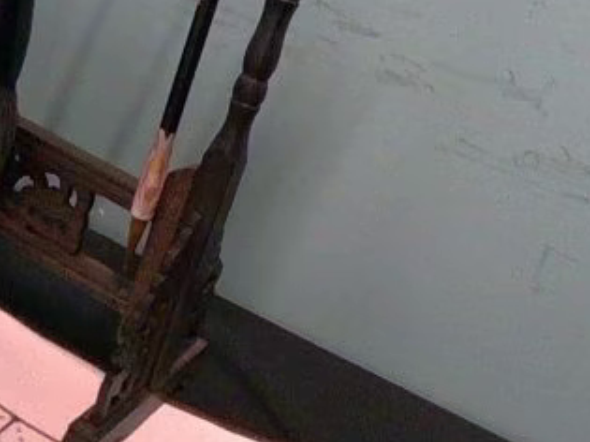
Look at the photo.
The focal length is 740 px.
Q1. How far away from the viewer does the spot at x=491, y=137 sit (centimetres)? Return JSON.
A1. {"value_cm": 38.1}

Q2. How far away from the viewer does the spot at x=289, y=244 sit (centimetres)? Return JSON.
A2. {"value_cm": 42.8}

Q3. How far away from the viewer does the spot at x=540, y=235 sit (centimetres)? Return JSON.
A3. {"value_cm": 38.5}

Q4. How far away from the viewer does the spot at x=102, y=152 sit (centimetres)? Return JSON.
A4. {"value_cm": 45.1}

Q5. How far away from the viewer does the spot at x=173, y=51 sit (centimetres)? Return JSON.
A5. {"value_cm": 42.2}

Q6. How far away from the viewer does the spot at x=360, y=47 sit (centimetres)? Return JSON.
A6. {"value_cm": 39.1}

